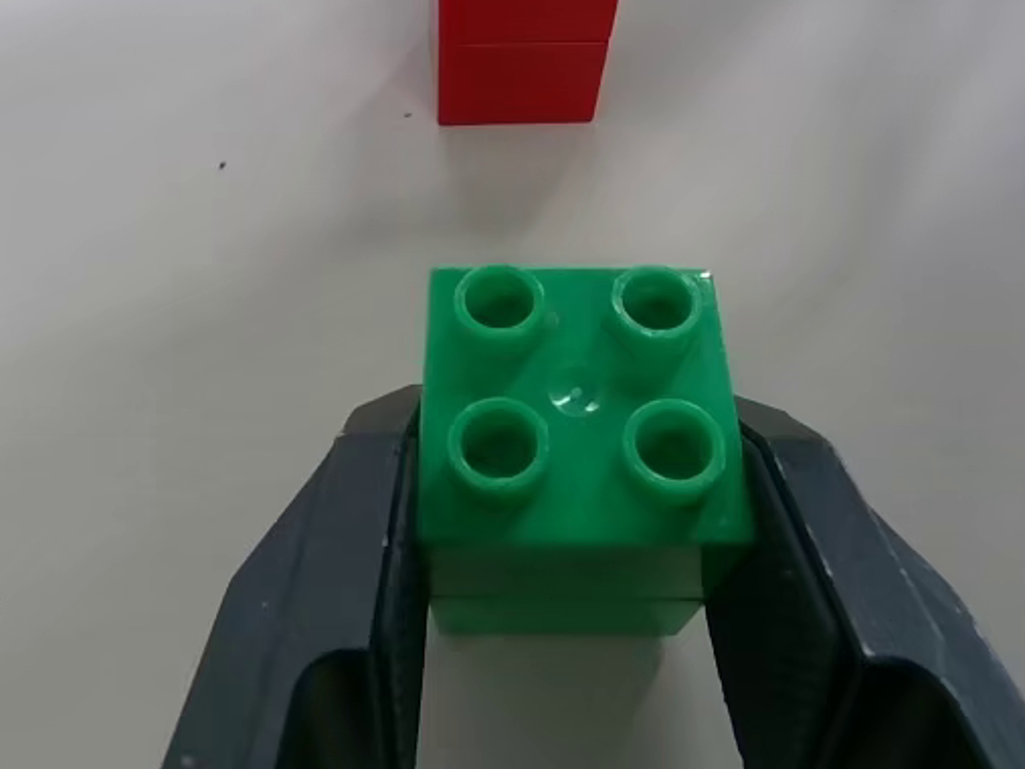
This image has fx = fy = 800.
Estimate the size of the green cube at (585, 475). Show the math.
Real size: about 4.1 cm
Opposite edges: (585, 270), (585, 630)
Size in the image = 630 - 270 = 360 px
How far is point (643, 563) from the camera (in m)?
0.073
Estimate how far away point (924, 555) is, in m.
0.105
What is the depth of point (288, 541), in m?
0.064
